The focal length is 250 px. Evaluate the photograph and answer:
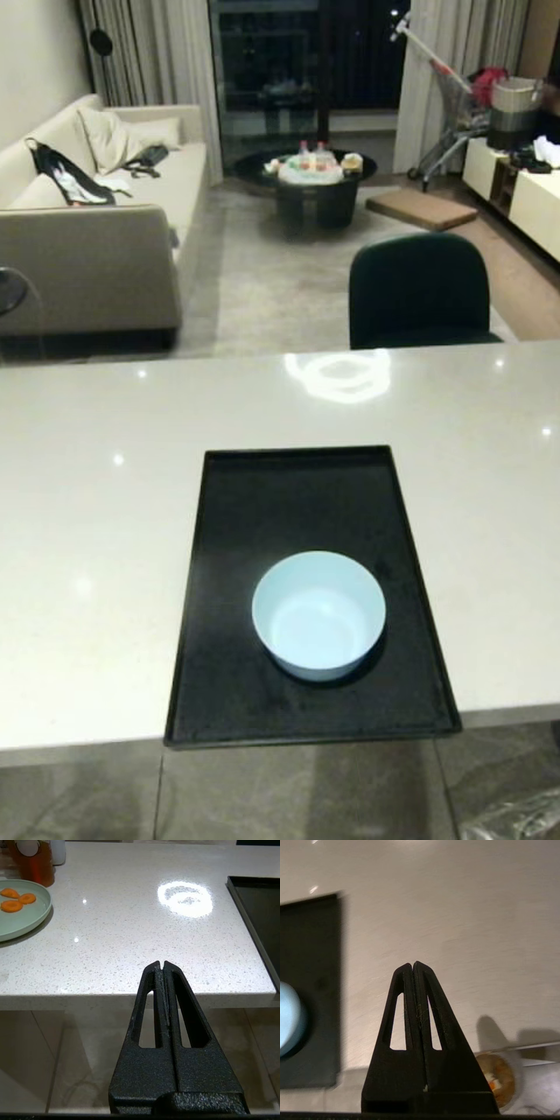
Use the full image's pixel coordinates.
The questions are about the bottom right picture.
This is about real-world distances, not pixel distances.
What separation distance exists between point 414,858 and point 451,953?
0.812 ft

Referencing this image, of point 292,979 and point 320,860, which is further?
point 320,860

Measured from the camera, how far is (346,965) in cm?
43.3

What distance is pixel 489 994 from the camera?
0.386 meters

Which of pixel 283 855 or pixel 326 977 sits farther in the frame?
pixel 283 855

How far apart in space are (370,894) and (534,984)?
0.342 meters

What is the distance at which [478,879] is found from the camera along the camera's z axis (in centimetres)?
48.4

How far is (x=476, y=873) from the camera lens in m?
0.490

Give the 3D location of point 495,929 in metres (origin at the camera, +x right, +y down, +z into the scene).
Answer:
(0.124, -0.085, 0.433)

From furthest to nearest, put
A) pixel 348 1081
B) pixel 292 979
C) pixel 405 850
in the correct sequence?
pixel 405 850 → pixel 292 979 → pixel 348 1081

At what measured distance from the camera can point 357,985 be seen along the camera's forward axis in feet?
1.359

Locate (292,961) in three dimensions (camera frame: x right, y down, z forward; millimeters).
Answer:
(-237, -34, 438)

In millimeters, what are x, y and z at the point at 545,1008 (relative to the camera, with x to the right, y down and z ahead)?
(175, 40, 369)

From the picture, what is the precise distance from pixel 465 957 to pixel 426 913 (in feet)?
0.378

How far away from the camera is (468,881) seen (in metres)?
0.484

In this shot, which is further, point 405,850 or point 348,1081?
point 405,850

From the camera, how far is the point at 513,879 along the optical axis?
0.474m

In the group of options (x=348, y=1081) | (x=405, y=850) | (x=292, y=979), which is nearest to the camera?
(x=348, y=1081)

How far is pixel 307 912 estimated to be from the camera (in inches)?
19.33

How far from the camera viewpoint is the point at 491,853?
50.8 cm

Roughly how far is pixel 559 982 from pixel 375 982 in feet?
0.911

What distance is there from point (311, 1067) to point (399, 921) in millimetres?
289

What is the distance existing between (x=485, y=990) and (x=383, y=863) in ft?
1.156
